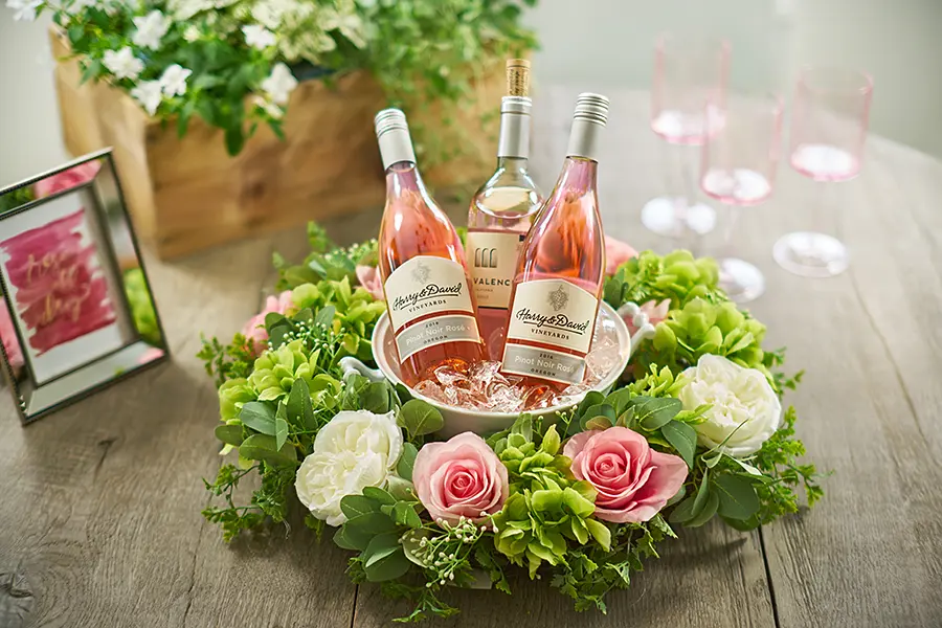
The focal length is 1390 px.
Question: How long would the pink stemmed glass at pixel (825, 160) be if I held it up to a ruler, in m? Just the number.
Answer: 0.24

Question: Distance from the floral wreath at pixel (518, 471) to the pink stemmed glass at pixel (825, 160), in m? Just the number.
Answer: 0.67

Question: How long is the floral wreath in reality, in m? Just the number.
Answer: 0.49

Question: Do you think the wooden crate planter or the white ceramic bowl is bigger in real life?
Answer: wooden crate planter

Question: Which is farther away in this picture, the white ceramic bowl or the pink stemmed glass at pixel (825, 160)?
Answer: pink stemmed glass

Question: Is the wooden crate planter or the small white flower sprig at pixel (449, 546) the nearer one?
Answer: small white flower sprig

